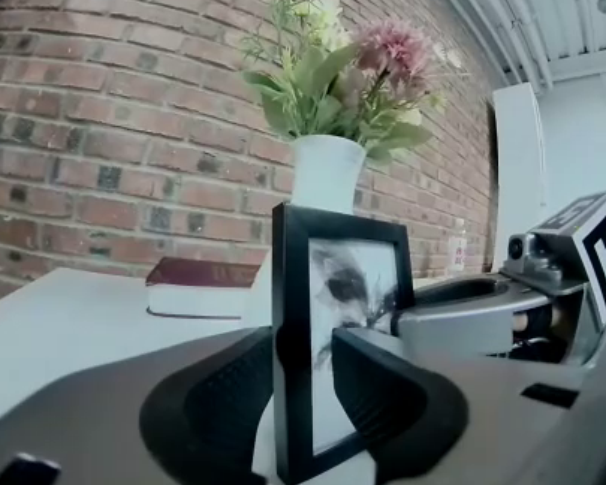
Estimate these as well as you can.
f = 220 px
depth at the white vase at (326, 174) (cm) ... 15.1
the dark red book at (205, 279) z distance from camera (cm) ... 30.6
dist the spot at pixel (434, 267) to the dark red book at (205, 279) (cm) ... 87.2
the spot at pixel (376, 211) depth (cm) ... 63.8
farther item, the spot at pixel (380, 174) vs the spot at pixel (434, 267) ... spot at pixel (434, 267)
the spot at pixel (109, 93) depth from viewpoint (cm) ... 28.1
